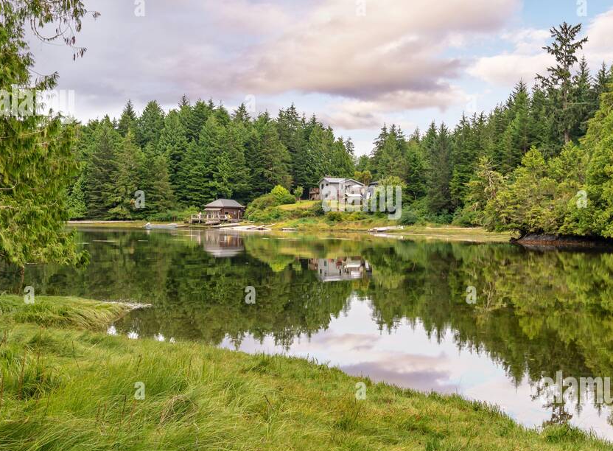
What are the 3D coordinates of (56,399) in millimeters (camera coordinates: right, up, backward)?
(-1784, -1254, -3831)

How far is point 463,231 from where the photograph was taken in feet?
180

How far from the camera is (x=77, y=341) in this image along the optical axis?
8687mm

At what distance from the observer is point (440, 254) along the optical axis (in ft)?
112

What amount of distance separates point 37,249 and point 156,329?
5.71 meters

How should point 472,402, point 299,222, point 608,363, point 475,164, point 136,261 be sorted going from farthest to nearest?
point 299,222 → point 475,164 → point 136,261 → point 608,363 → point 472,402

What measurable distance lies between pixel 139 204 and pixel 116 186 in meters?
4.97

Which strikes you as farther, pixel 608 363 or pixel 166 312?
pixel 166 312

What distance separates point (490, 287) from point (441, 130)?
2187 inches

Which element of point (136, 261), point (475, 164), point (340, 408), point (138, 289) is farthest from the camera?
point (475, 164)

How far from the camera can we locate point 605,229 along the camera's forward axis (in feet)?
114

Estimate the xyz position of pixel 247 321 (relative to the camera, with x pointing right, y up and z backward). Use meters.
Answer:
(-1.63, -2.72, -14.46)

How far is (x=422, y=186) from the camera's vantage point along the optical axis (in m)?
73.6

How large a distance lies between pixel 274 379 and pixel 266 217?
68.1 metres

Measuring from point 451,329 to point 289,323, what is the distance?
458cm

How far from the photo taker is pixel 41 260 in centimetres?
843

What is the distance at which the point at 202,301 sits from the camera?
17454 mm

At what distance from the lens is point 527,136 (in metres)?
60.6

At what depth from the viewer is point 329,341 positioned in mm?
12611

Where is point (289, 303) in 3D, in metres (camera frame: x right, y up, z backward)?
(-0.55, -2.70, -17.41)

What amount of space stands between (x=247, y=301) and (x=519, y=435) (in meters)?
12.5

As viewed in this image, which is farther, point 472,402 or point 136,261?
point 136,261

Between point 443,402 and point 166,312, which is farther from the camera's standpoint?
point 166,312
